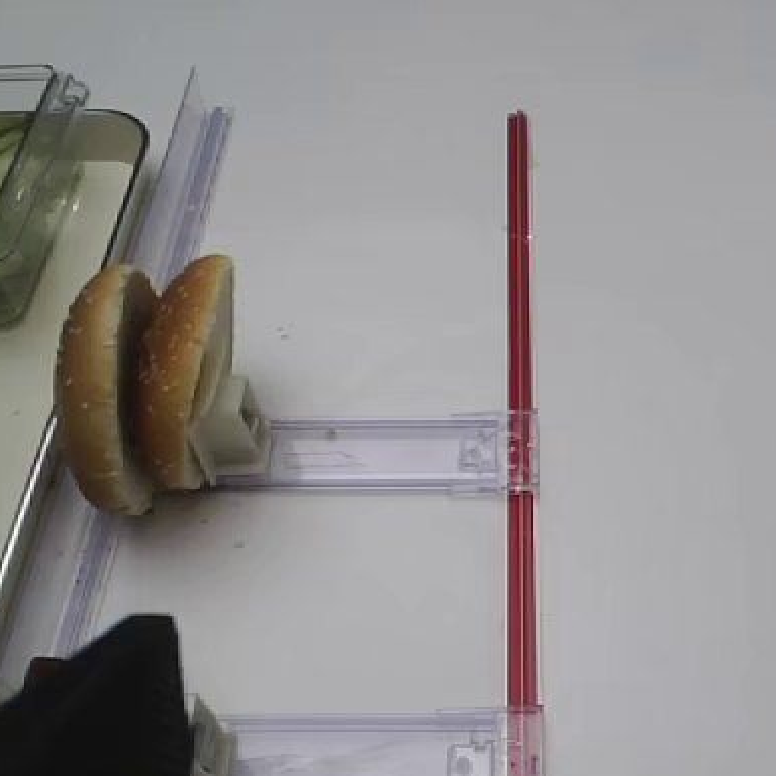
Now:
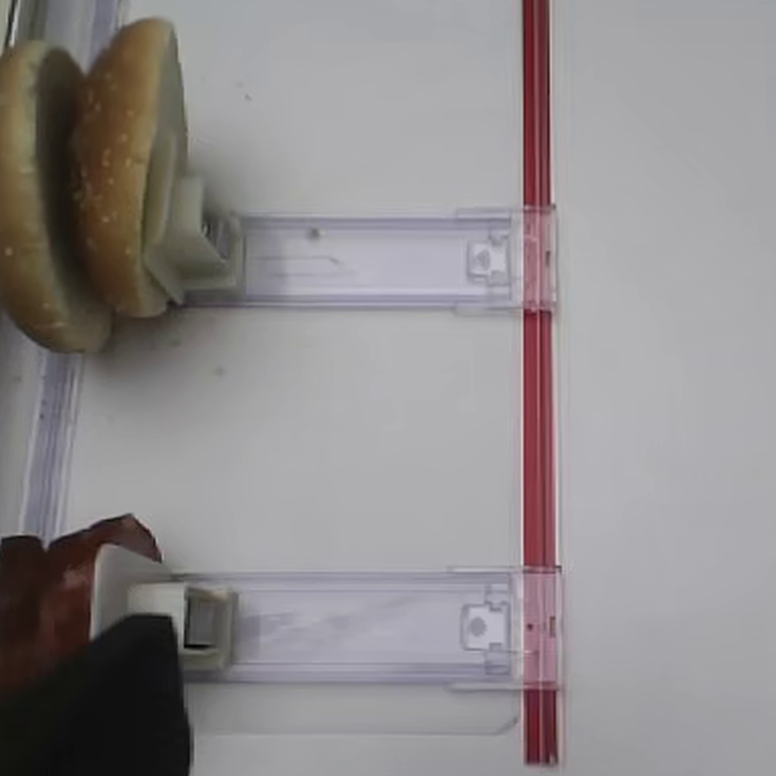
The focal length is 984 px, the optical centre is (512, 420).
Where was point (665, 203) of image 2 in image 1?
[628, 409]
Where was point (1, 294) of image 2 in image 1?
[67, 452]
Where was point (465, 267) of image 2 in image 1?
[458, 458]
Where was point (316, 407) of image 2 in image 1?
[323, 571]
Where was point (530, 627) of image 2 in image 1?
[513, 765]
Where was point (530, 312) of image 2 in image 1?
[514, 493]
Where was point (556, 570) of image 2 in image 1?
[538, 710]
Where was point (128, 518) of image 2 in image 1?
hidden
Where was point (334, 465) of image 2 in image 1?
[336, 621]
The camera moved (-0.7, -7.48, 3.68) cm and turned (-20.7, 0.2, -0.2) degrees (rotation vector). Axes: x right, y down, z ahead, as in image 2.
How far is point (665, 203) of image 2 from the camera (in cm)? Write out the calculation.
In image 1: (628, 409)
Lens distortion: small
Corrected for the turn = (628, 409) rotated by (20.7, -0.2, 0.2) degrees = (634, 36)
Shift in y = 36 − 203 = -167 px
Pixels from centre = 36 − 420 = -384 px
Depth = (focal length × move down − pixels from centre × move ahead) / shift = (984 × (-7.48) − (-384) × 3.68) / (-167) = (-7360.32 − (-1413.12)) / (-167) = -5947.2 / (-167) = 35.6 cm
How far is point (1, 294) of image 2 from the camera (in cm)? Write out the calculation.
In image 1: (67, 452)
Lens distortion: small
Corrected for the turn = (67, 452) rotated by (20.7, -0.2, 0.2) degrees = (38, 82)
Shift in y = 82 − 294 = -212 px
Pixels from centre = 82 − 420 = -338 px
Depth = (focal length × move down − pixels from centre × move ahead) / shift = (984 × (-7.48) − (-338) × 3.68) / (-212) = (-7360.32 − (-1243.84)) / (-212) = -6116.48 / (-212) = 28.9 cm
